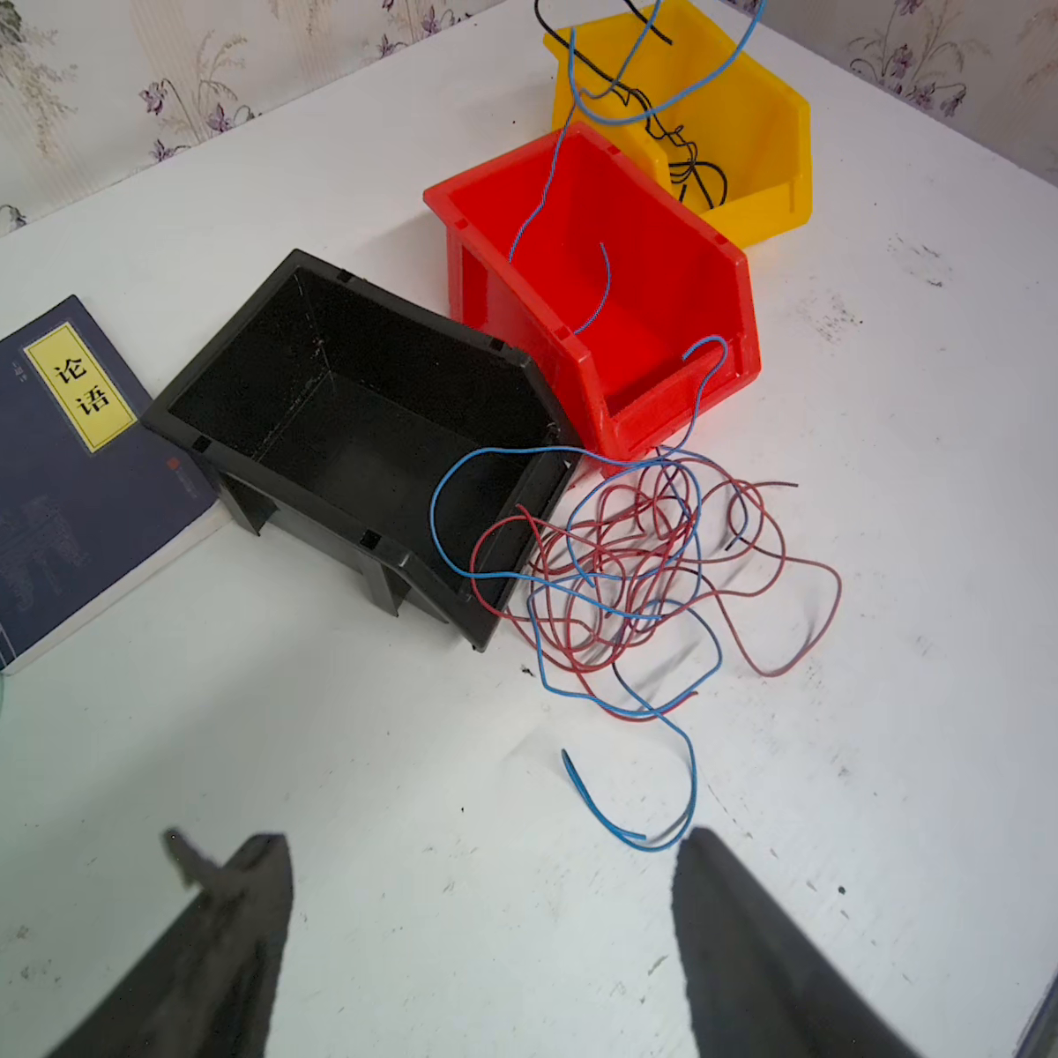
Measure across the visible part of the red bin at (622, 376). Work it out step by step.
True span ≈ 18.8 cm
Opposite edges: (477, 167), (717, 401)
Span in the image = √((717 − 477)² + (401 − 167)²) = 335 px
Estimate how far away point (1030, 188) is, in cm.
47.7
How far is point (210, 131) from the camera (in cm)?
48.8
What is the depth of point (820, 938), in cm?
25.5
